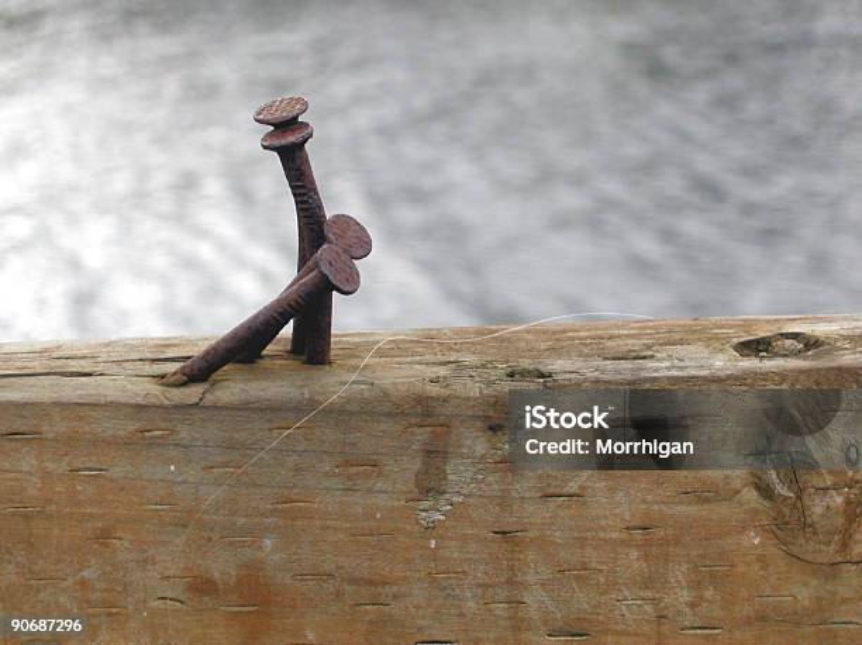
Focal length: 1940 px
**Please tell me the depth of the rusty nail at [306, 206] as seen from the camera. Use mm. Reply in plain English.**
The rusty nail at [306, 206] has a depth from the camera of 345 millimetres.

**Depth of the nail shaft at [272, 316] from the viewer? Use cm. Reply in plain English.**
The camera is separated from the nail shaft at [272, 316] by 33.7 centimetres.

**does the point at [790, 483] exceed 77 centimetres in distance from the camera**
no

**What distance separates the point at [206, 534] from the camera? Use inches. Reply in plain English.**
Along the camera's viewing axis, the point at [206, 534] is 13.2 inches out.

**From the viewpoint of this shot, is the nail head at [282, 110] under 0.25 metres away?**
no

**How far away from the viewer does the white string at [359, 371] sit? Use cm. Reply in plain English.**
The camera is separated from the white string at [359, 371] by 34.5 centimetres.

